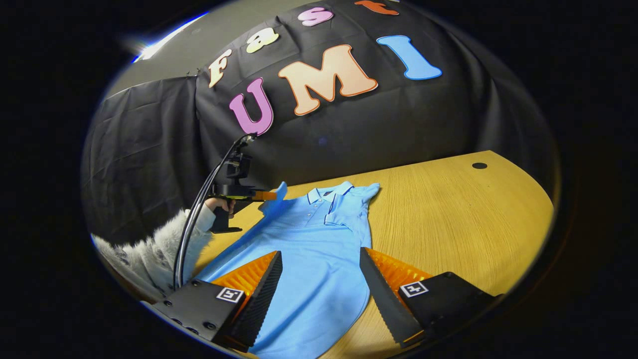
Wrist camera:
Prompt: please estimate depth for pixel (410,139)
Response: Its depth is about 50.6 cm.

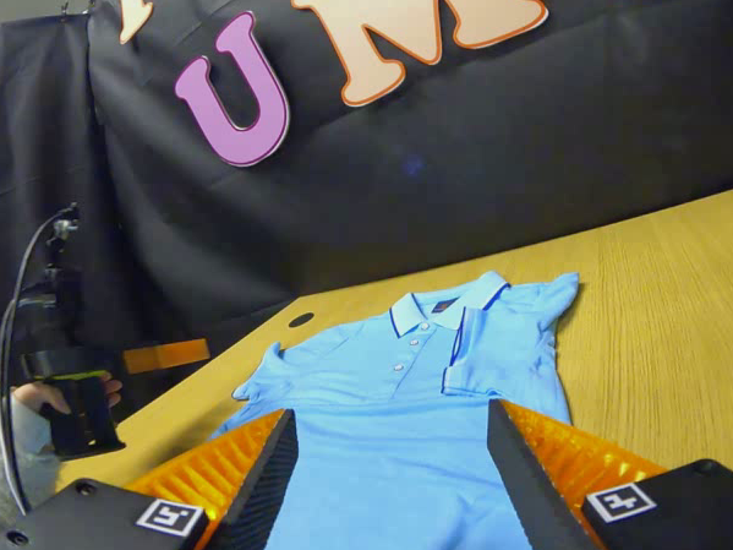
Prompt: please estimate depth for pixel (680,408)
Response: Its depth is about 18.2 cm.

